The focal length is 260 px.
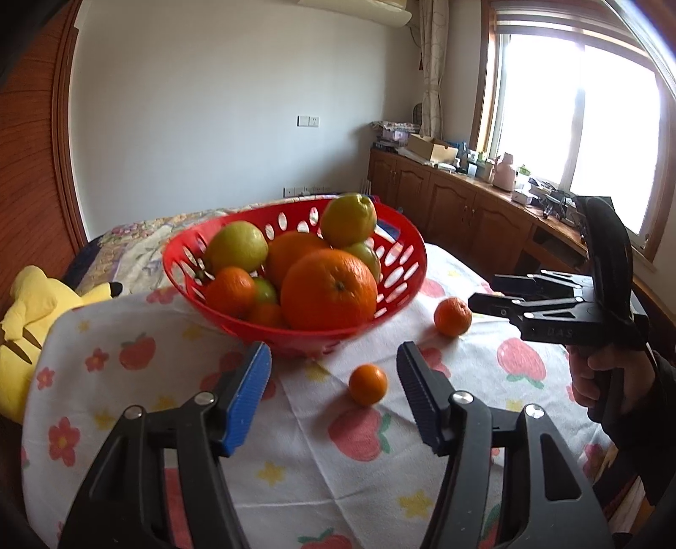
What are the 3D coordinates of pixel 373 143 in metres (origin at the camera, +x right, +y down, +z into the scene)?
(0.326, -1.195, 2.040)

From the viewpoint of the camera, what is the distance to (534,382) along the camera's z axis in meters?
0.22

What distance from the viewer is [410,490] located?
5.42 inches

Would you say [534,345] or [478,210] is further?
[478,210]

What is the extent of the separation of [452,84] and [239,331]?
2248 millimetres

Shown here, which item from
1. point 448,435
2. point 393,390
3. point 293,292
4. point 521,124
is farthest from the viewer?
point 521,124

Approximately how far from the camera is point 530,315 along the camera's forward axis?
14.4 cm

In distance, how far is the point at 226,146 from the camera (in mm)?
1602

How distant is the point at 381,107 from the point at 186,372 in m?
2.34

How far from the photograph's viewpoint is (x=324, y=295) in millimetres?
171

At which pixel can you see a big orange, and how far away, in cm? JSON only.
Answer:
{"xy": [328, 289], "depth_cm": 17.1}

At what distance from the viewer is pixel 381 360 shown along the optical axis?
0.798 ft

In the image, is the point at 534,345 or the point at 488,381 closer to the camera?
the point at 488,381

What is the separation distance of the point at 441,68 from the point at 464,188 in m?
1.15

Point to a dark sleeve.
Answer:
[644, 436]

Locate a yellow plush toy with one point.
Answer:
[25, 321]

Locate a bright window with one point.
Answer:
[579, 118]

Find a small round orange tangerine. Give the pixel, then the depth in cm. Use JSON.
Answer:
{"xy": [368, 384], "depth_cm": 19.1}

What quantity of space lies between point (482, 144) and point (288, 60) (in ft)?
5.11

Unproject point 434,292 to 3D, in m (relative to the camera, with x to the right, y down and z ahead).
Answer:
(0.137, 0.017, 0.345)

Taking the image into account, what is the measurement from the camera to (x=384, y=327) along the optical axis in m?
0.28

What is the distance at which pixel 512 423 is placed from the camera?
61 millimetres

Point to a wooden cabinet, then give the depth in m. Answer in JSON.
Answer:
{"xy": [456, 199], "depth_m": 1.383}
